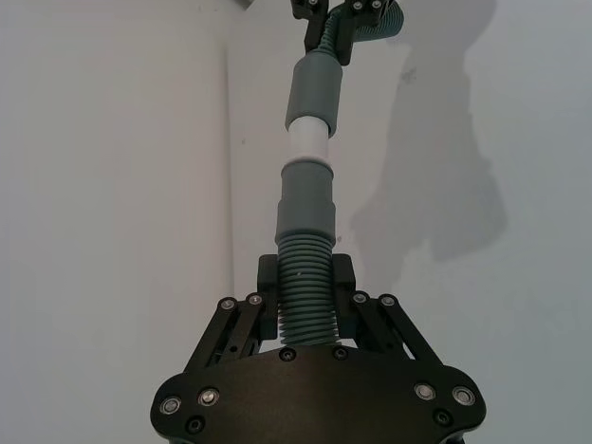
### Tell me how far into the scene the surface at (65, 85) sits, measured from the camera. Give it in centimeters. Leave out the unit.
45.0

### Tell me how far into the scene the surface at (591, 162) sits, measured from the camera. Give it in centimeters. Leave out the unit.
23.5

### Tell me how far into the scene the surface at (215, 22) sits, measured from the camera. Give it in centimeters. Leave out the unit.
63.3

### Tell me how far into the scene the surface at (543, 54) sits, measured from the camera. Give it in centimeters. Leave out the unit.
26.4

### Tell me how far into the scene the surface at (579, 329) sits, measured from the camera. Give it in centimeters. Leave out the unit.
22.0

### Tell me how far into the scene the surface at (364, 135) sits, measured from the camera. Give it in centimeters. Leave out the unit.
37.8

